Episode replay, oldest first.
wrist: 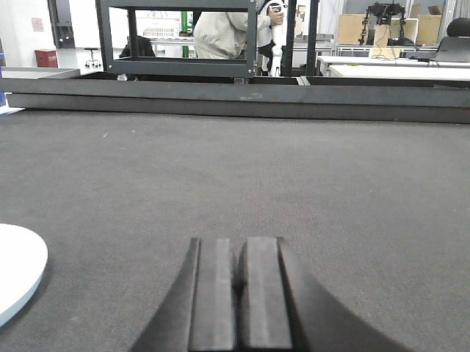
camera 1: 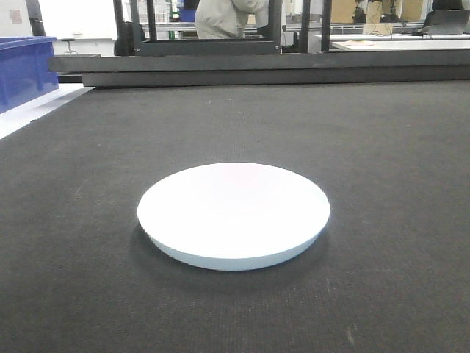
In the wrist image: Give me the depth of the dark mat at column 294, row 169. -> 62.5 cm
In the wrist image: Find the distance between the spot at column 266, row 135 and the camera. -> 80.9 cm
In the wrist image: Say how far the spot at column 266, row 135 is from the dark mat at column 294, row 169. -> 20.0 cm
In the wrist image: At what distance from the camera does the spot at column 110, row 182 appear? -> 55.9 cm
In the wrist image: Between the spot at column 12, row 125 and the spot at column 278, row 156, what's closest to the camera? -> the spot at column 278, row 156
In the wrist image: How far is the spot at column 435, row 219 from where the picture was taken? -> 46.2 cm
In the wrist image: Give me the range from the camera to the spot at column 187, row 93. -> 96.9 cm
